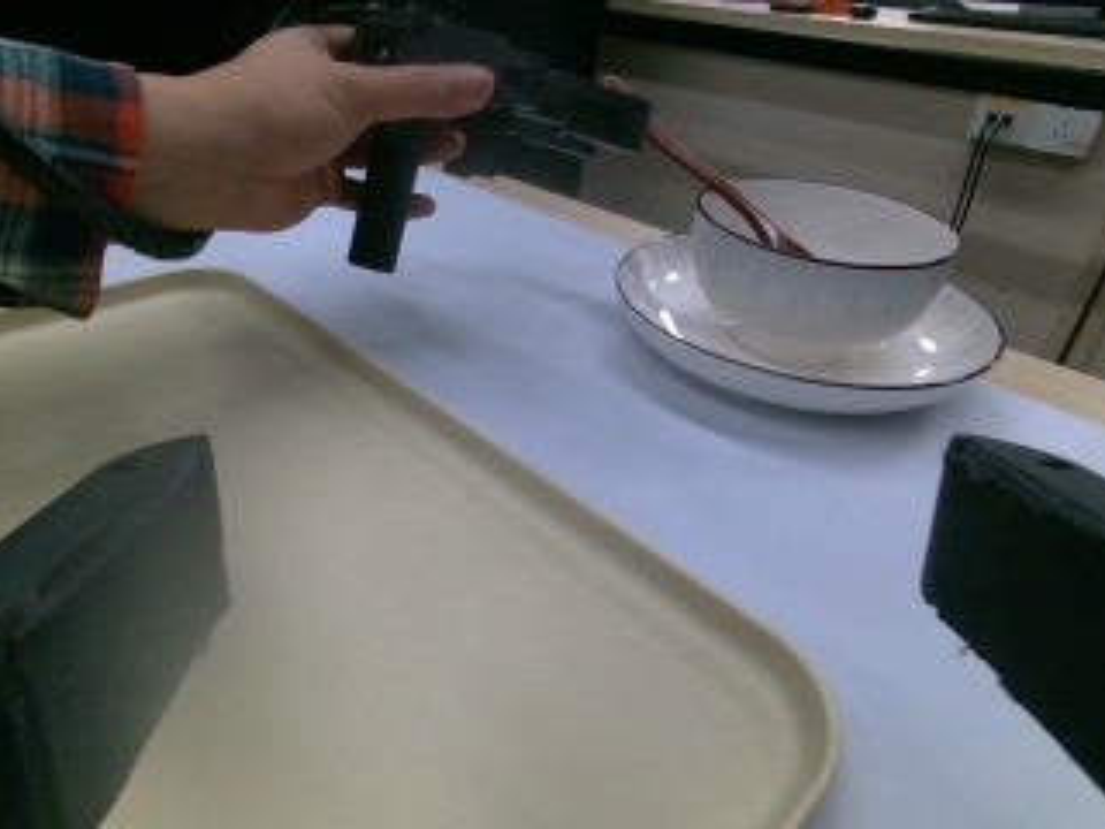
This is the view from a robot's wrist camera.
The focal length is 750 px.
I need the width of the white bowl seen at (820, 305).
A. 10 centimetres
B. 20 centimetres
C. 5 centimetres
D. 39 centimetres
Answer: A
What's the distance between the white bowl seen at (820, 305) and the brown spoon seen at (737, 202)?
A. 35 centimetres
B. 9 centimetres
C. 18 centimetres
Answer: B
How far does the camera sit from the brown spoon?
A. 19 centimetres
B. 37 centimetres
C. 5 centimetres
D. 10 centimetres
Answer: B
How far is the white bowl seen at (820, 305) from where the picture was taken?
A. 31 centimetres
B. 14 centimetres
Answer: A
